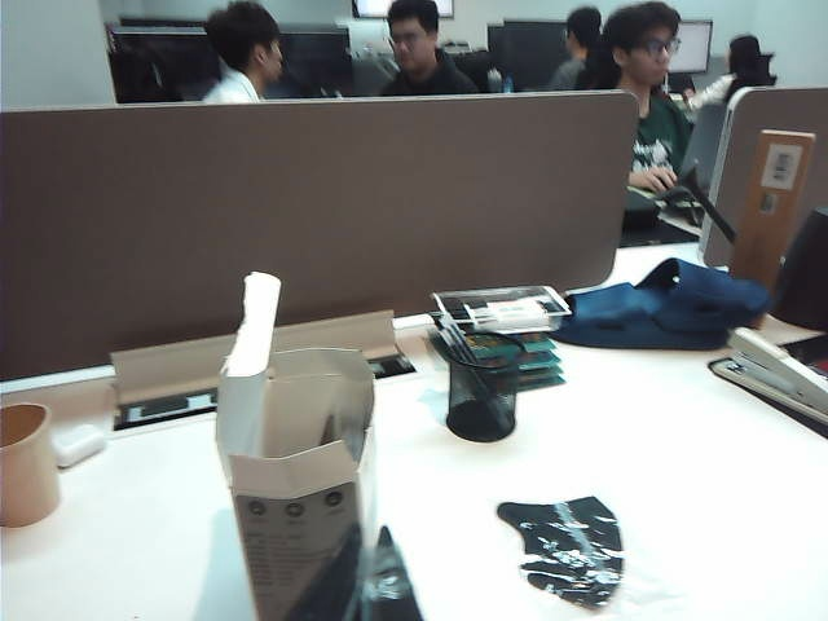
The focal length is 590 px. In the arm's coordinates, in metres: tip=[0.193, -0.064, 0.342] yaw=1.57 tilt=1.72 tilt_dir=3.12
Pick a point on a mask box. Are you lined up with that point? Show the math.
Mask box: pixel (296, 480)
Going straight down, the gripper lands: below the picture
Error right in the picture ≈ -0.072 m
Error up in the picture ≈ 0.210 m
Picture right, in the arm's axes = (cos(yaw), sin(yaw)) = (cos(1.57), sin(1.57)) = (0.001, 1.000)
Picture up, in the arm's axes = (-sin(yaw), cos(yaw)) = (-1.000, 0.001)
Move = error right × picture right + error up × picture up = -0.072 × (0.001, 1.000) + 0.210 × (-1.000, 0.001) = (-0.210, -0.072) m
New position = tip + move = (0.193, -0.064) + (-0.210, -0.072) = (-0.017, -0.136) m
Length of the move = √((-0.210)² + (-0.072)²) = 0.222 m
Lined up (within 0.02 m)? 0.222 ≥ 0.02, so no
